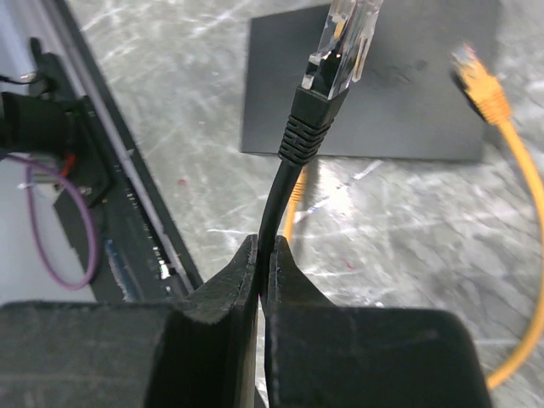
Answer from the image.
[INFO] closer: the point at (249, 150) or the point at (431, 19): the point at (431, 19)
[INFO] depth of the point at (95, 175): 36.7cm
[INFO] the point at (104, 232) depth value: 37.1cm
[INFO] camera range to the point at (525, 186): 19.0cm
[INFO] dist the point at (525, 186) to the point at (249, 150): 17.6cm
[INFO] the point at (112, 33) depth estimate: 36.2cm
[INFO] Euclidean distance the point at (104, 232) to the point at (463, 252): 35.0cm
